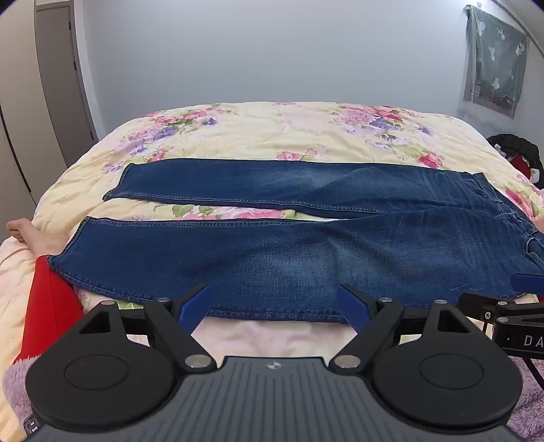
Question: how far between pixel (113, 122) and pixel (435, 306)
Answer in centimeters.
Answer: About 324.4 cm, straight-line.

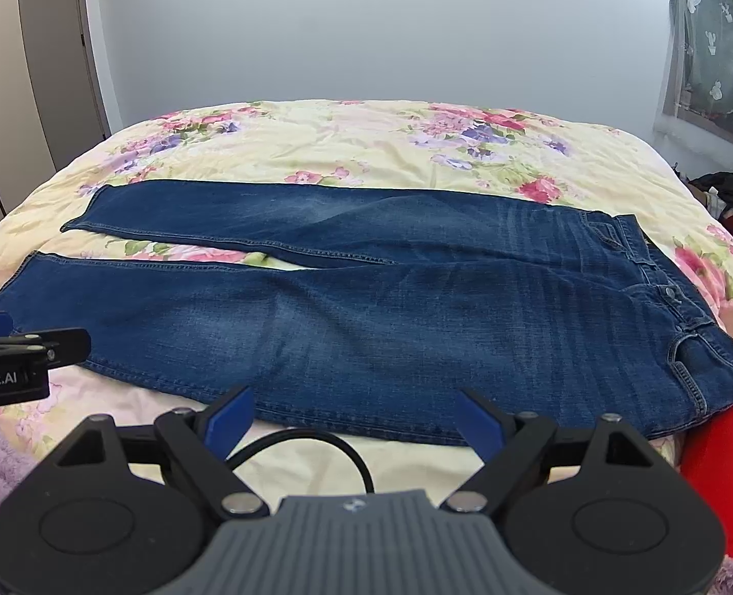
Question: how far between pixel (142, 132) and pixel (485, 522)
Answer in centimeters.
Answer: About 125.4 cm, straight-line.

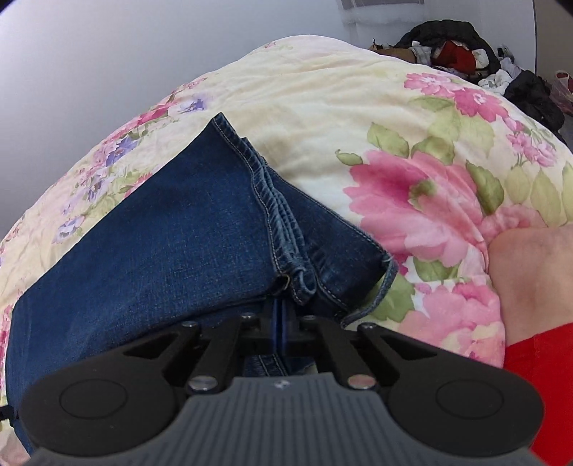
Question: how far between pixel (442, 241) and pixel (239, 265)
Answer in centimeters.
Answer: About 14.1 cm, straight-line.

